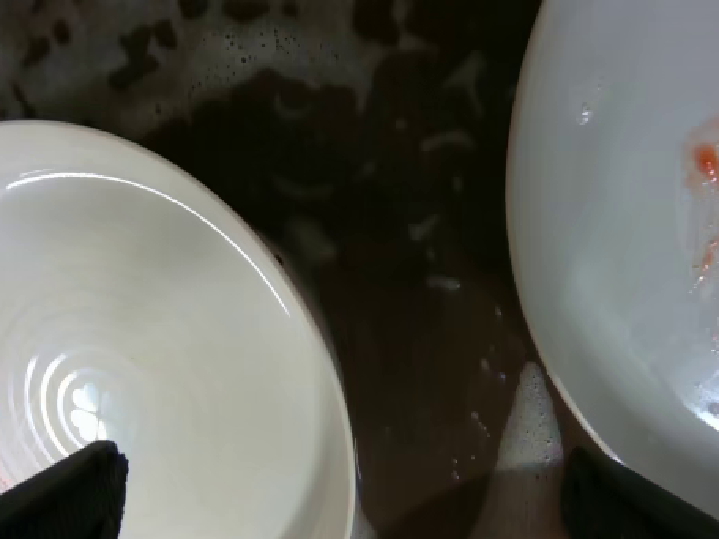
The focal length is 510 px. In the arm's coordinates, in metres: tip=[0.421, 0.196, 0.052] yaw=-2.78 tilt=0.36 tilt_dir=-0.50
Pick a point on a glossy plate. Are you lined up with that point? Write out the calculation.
Glossy plate: pixel (73, 312)
Spot straight below the gripper: (386, 374)
Offset right in the picture ≈ -0.104 m
Offset up in the picture ≈ 0.013 m
Picture right, in the arm's axes = (cos(yaw), sin(yaw)) = (cos(-2.78), sin(-2.78)) = (-0.935, -0.354)
Picture up, in the arm's axes = (-sin(yaw), cos(yaw)) = (0.354, -0.935)
Move = offset right × picture right + offset up × picture up = -0.104 × (-0.935, -0.354) + 0.013 × (0.354, -0.935) = (0.102, 0.025) m
Target = tip + move = (0.421, 0.196) + (0.102, 0.025) = (0.523, 0.221) m
Length of the move = √(0.102² + 0.025²) = 0.105 m
Lined up (within 0.02 m)? 0.105 ≥ 0.02, so no
